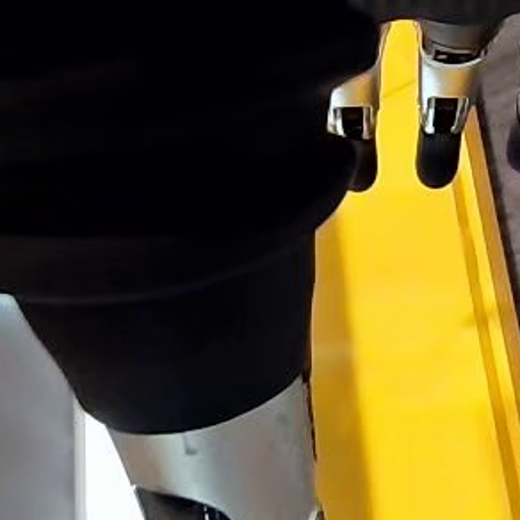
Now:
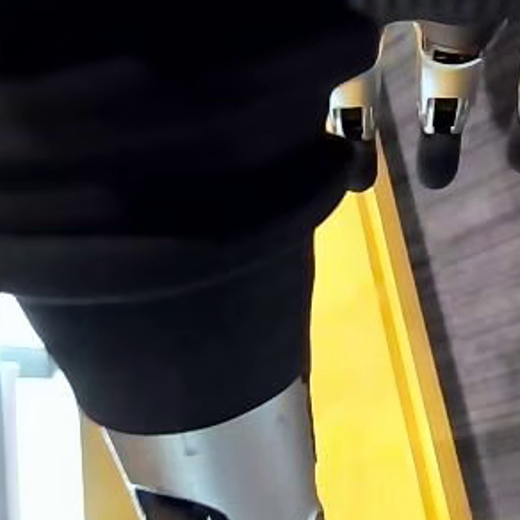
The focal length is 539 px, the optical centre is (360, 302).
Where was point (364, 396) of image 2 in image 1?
[443, 347]
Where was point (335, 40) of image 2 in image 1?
on the gripper
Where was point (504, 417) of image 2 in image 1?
out of view
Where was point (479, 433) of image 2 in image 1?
out of view
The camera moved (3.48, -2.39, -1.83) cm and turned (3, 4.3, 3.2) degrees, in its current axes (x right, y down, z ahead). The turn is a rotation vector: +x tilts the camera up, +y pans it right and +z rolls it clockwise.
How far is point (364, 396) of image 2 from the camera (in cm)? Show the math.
Same point in image 1: (443, 347)
Lens distortion: small
Without the rotation = (443, 347) rotated by (-3, -4.3, -3.2) degrees = (405, 371)
Shift in x = 405 − 364 = 41 px
Pixels from centre = 405 − 360 = 45 px
Depth = (focal length × move right − pixels from centre × move ahead) / shift = (539 × 3.48 − 45 × (-1.83)) / 41 = (1875.72 − (-82.35)) / 41 = 1958.07 / 41 = 47.8 cm
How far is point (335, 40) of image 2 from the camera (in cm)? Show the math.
Same point in image 1: it moves with the camera, so can't triangulate
Estimated depth ≈ 5.3 cm
